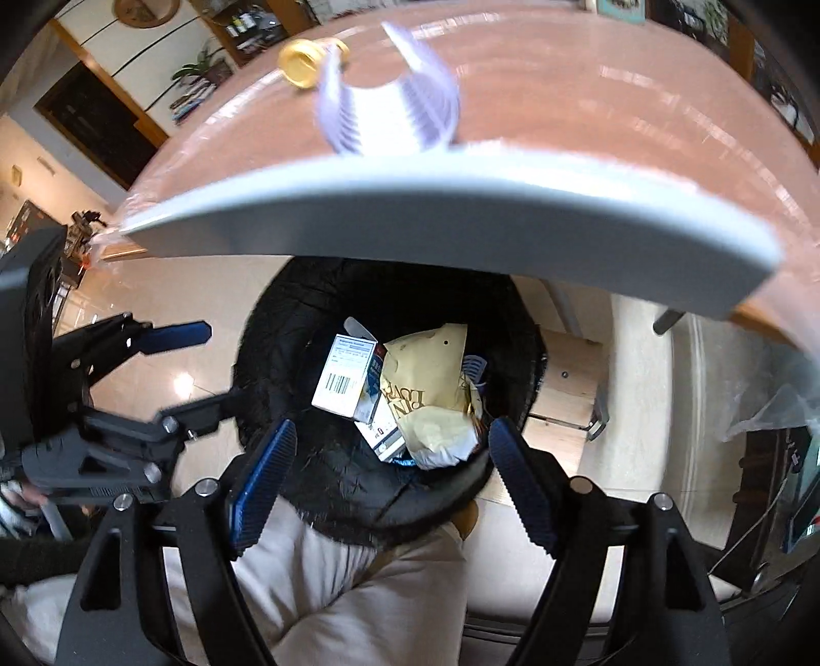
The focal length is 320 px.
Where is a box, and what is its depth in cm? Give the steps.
Pixel: (348, 392)
Endpoints: (340, 415), (365, 339)
Size in the image = sqrt((365 - 340)**2 + (415 - 339)**2) = 80 px
True size ~ 7.9 cm
Depth = focal length * true size / size in the image = 320 * 7.9 / 80 = 31.6 cm
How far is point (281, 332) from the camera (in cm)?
28.4
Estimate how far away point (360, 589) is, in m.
0.276
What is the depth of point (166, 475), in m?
0.102
